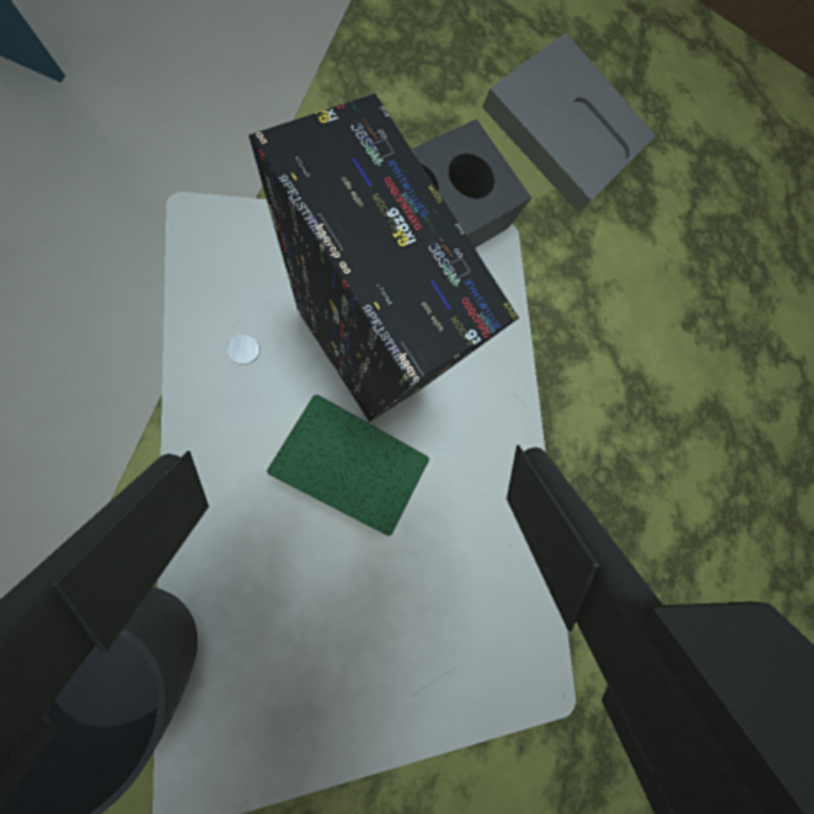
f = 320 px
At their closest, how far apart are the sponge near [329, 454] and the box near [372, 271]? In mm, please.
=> 4
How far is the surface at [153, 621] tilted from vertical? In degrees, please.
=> 3
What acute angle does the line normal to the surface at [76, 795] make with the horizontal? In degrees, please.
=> 2
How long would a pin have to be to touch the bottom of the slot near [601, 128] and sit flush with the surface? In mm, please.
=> 4
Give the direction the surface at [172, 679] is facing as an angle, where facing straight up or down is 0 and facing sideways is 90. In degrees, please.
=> 89
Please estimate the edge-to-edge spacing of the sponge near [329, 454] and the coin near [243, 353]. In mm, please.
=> 59
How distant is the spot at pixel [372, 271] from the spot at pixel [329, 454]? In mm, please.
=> 144
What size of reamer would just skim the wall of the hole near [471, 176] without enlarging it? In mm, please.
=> 44
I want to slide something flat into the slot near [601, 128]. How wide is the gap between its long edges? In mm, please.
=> 28
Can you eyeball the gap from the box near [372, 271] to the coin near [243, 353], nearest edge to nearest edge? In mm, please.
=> 41
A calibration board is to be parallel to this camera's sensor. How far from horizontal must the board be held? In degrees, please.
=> 15
